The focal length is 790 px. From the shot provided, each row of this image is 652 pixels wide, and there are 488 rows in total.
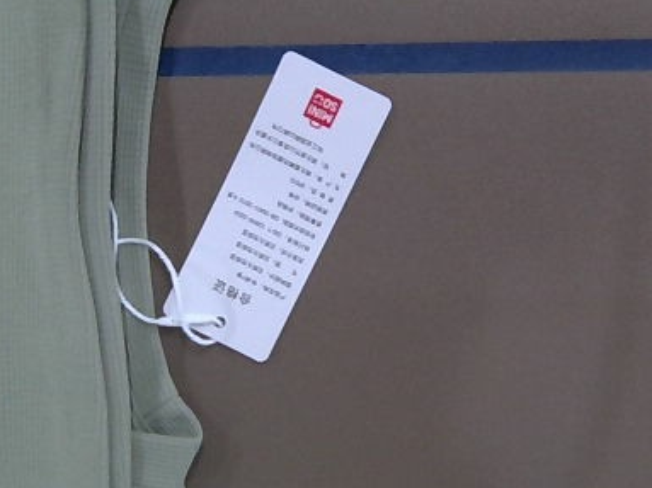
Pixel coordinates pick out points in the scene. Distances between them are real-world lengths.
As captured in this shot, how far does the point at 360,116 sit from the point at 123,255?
9.4 cm

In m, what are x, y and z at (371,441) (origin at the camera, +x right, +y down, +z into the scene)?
(0.016, 0.068, 0.269)

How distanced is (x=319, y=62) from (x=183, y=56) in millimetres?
46

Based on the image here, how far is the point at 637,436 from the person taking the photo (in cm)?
25.9

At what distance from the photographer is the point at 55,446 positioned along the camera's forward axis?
27.8 cm

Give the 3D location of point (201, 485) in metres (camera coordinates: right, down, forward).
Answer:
(-0.043, 0.085, 0.278)

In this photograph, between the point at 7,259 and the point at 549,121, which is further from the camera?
the point at 7,259

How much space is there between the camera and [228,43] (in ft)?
0.869

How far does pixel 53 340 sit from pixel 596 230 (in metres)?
0.187

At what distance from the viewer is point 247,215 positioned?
0.268m

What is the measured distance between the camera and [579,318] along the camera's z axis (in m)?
0.258

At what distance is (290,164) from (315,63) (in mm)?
34

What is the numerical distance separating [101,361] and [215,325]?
1.64 inches

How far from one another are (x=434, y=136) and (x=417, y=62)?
0.025 meters

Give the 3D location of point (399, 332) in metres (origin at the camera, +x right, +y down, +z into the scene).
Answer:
(0.025, 0.030, 0.265)

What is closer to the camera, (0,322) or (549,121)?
(549,121)

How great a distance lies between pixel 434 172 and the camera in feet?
0.852

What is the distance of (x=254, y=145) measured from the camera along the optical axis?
0.266m

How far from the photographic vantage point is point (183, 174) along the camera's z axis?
270 mm

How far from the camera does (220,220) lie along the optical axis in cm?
27.0
